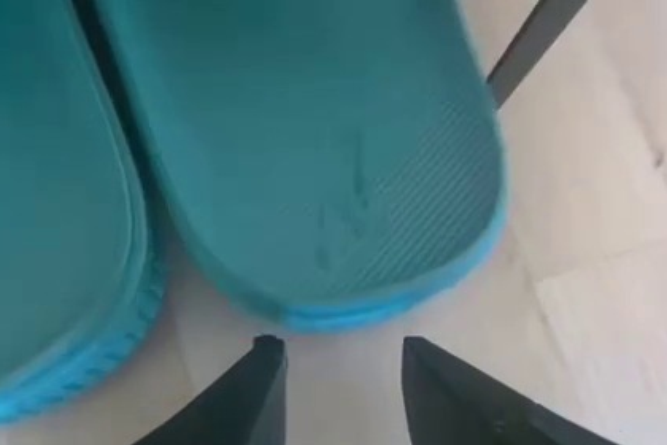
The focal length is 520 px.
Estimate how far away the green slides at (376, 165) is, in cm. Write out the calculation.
True span: about 7.9 cm
Edges: (154, 165), (504, 165)
Span in pixels = 504 - 154 = 350 px
Depth = focal length * true span / span in pixels = 520 * 7.9 / 350 = 11.7 cm
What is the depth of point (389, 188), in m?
0.117
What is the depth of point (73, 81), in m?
0.117
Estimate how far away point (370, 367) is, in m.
0.135
